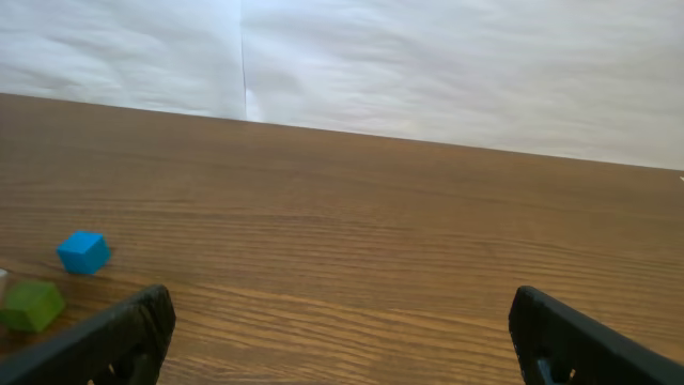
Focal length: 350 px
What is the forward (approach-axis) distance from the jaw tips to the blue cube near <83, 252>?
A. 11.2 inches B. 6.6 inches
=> B
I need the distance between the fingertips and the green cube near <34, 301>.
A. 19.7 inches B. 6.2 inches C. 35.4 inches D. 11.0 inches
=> D
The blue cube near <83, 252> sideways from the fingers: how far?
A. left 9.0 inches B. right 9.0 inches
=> A
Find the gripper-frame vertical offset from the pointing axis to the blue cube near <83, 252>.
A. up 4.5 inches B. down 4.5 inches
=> B
